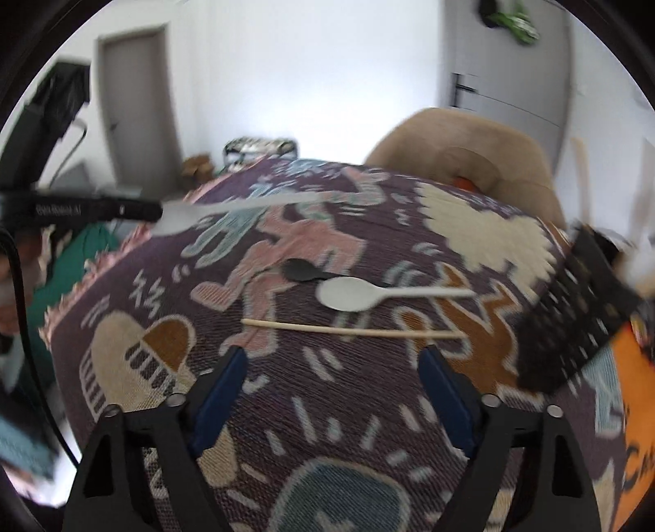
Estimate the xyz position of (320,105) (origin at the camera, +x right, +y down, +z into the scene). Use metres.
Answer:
(-0.082, -1.280, 1.510)

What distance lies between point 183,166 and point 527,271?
3013mm

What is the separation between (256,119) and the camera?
1.77 meters

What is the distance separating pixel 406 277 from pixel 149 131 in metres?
2.82

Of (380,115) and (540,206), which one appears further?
(380,115)

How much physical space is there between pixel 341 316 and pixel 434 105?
1.64 m

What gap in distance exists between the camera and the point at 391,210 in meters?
0.36

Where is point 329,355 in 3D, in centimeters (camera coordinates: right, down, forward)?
(-0.2, 5.6, 18.7)

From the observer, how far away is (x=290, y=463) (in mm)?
126

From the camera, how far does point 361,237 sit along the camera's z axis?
30.2 cm

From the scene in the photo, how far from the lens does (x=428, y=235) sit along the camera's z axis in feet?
1.02

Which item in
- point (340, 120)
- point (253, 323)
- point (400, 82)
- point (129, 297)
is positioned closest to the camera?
point (253, 323)

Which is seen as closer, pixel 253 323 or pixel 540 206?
pixel 253 323

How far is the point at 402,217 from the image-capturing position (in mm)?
341

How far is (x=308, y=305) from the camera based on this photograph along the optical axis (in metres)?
0.22

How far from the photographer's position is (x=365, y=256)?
0.901 ft

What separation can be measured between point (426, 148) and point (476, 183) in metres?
0.17

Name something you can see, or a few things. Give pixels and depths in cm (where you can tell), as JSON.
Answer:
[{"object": "wooden chopstick", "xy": [352, 331], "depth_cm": 19.7}, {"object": "black spoon", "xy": [301, 271], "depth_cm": 25.3}, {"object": "black mesh utensil holder", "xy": [573, 315]}]
